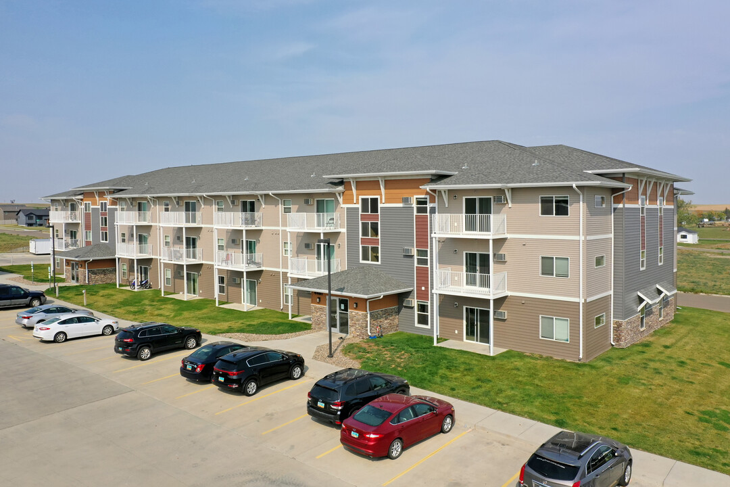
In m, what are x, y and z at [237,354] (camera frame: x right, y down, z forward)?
(-4.89, 4.27, 19.36)

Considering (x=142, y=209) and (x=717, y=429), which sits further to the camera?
(x=142, y=209)

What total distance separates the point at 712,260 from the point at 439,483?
82947 millimetres

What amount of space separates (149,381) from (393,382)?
10.1 metres

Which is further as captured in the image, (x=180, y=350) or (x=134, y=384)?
(x=180, y=350)

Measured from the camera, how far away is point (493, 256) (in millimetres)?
24844

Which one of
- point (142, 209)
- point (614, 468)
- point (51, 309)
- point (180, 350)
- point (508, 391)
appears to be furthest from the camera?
point (142, 209)

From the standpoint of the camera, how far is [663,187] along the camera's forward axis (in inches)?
1190

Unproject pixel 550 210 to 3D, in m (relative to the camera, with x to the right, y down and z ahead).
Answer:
(8.55, -1.54, 23.25)

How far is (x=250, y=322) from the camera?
31.5 metres

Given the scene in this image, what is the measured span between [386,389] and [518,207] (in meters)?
11.7

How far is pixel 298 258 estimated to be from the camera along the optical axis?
3322cm

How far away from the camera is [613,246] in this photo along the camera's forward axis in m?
25.1

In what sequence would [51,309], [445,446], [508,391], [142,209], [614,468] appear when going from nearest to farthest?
[614,468]
[445,446]
[508,391]
[51,309]
[142,209]

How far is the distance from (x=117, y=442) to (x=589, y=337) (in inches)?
760

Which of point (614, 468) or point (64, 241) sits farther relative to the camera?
point (64, 241)

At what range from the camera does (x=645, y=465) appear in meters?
13.5

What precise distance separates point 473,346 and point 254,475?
49.4ft

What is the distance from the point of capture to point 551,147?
97.8 ft

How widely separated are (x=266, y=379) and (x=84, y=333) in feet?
46.8

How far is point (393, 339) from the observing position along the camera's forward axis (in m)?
26.8

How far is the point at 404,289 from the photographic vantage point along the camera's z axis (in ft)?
92.0

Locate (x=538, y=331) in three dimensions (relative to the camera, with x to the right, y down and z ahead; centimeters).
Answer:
(812, 410, 2364)
